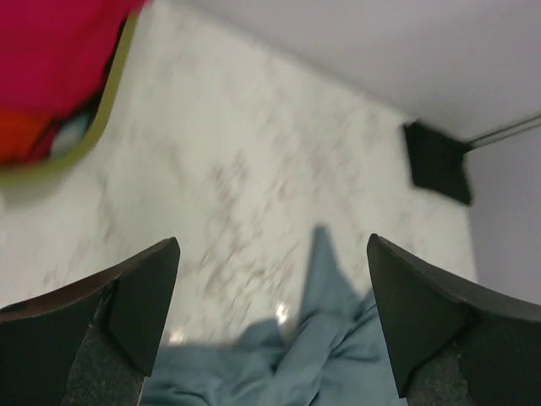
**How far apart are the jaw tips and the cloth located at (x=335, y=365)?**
approx. 44.7 cm

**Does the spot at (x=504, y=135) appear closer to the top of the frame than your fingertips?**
yes

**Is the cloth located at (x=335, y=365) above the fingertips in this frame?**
no

